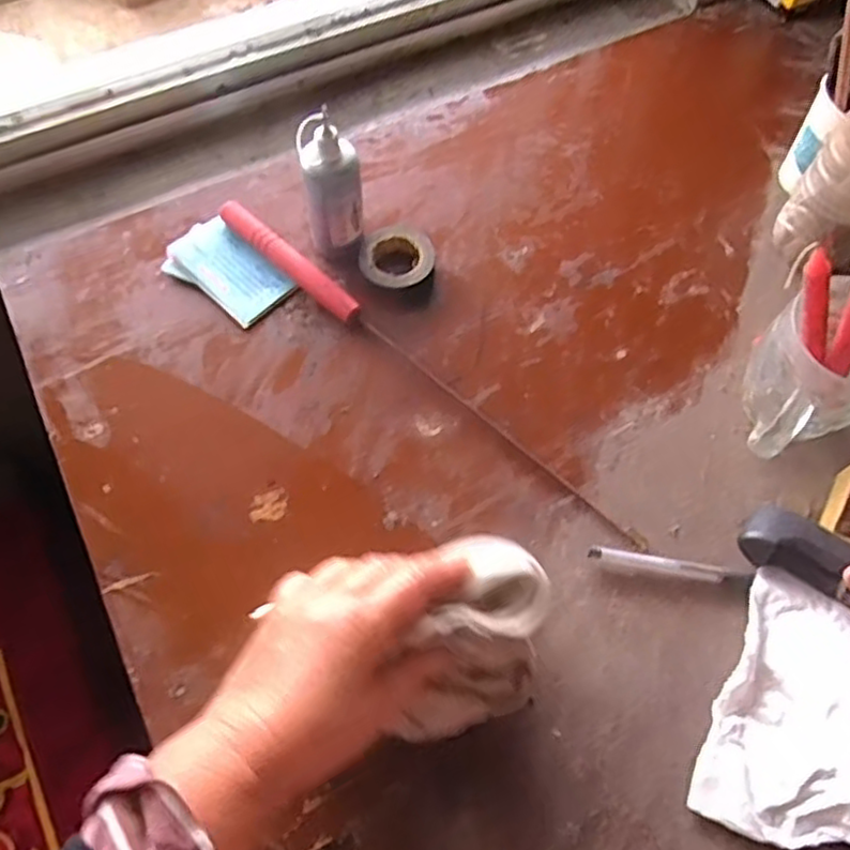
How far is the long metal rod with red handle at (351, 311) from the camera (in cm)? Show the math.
Endpoints: (224, 203), (641, 551)
Real size ≈ 37.8 cm
Size in the image = sqrt((641 - 224)^2 + (551 - 203)^2) = 543 px
Focal length ≈ 710 px
Distance = focal length * real size / size in the image = 710 * 37.8 / 543 = 49.4 cm
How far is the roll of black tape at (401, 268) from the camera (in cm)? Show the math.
Endpoints: (357, 262), (436, 262)
Real size ≈ 5.9 cm
Size in the image = 436 - 357 = 79 px
Distance = focal length * real size / size in the image = 710 * 5.9 / 79 = 53.0 cm
